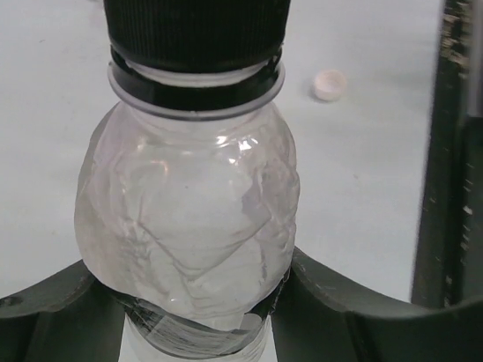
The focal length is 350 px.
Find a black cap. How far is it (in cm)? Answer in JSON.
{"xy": [182, 27], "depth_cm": 5.4}
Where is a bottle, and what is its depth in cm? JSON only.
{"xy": [188, 185], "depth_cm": 7.0}
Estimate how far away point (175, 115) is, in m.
0.063
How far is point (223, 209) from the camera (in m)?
0.073
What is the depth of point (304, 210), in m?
0.317
